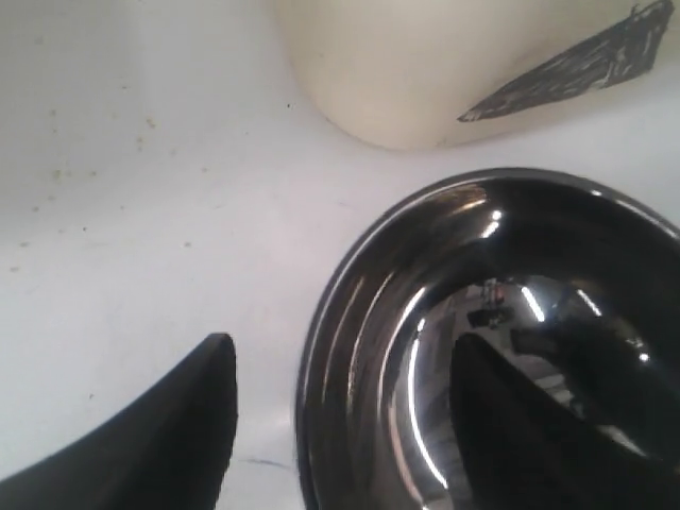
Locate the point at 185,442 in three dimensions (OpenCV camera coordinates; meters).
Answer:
(-0.027, 0.037, 0.091)

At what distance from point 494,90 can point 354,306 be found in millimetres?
76

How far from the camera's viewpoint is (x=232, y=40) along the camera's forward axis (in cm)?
20.2

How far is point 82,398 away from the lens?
0.15 m

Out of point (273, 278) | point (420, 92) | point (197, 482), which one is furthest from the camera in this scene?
point (273, 278)

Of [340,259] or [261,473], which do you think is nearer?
[261,473]

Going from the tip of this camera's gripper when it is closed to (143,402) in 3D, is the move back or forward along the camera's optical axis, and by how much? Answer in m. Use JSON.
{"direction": "back", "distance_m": 0.033}

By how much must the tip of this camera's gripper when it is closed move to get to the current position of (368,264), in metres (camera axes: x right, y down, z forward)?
(0.005, -0.024, 0.004)

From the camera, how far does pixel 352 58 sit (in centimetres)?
15.2

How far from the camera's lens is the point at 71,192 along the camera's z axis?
0.563 feet

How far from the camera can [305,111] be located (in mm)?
198

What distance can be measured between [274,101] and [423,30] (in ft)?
0.28

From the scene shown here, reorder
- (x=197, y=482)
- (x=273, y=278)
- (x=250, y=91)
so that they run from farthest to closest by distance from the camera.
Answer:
(x=250, y=91), (x=273, y=278), (x=197, y=482)

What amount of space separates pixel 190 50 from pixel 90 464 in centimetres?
16.4

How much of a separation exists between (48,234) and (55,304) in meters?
0.02

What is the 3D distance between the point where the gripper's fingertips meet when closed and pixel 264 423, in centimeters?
5.3

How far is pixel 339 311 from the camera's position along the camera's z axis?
120mm

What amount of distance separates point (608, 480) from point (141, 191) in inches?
6.11

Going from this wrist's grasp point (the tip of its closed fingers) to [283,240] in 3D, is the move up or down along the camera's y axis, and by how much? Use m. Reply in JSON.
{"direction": "up", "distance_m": 0.029}

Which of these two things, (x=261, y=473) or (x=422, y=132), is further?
(x=422, y=132)

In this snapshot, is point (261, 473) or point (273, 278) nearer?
point (261, 473)

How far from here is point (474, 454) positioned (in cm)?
11.0

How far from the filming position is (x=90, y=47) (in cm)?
19.1

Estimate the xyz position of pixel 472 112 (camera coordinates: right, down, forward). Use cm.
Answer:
(4.1, -3.7, 16.3)

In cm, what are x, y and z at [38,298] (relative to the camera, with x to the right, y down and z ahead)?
(-9.0, 2.0, 15.9)

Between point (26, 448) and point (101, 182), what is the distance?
0.08 metres

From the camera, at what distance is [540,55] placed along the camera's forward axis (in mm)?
137
